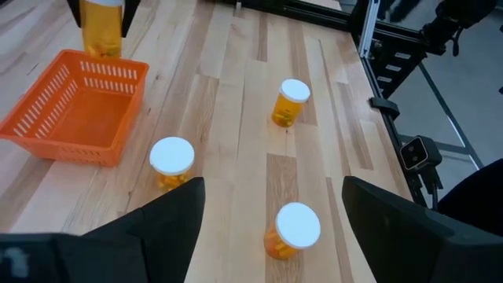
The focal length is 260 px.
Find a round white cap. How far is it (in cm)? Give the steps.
Location: (295, 91)
Edges: (281, 83), (308, 97)
Apparent size = √((308 - 281)² + (97 - 83)²) = 30 px
Real size ≈ 4.4 cm
Depth = focal length × real size / apparent size = 260 × 4.4 / 30 = 38.1 cm
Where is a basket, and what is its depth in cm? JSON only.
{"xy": [68, 122], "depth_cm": 33.2}
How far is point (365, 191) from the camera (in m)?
0.088
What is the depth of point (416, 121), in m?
1.905
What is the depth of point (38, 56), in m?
0.392
